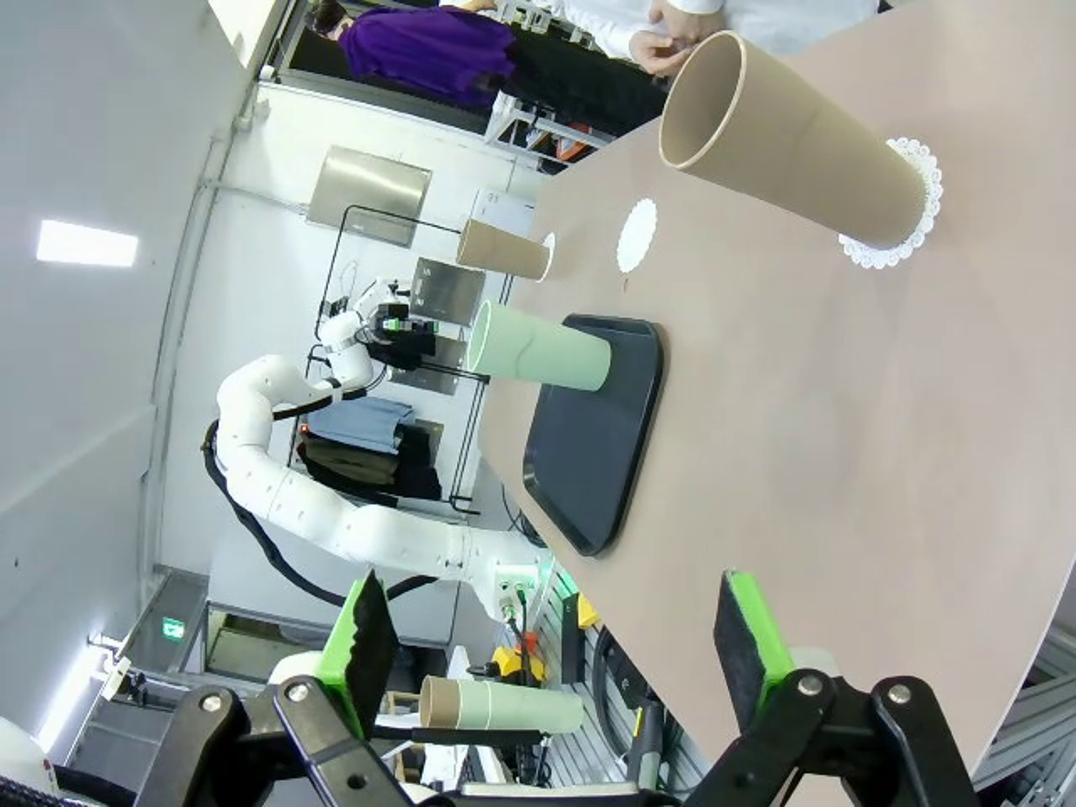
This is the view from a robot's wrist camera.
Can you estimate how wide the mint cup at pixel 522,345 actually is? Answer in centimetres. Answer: 6.9 centimetres
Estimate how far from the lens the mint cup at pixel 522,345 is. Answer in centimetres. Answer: 67.3 centimetres
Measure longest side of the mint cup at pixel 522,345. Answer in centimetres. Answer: 16.6 centimetres
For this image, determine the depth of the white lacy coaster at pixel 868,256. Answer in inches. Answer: 14.2 inches
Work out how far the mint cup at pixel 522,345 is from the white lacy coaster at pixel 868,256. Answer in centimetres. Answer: 39.7 centimetres
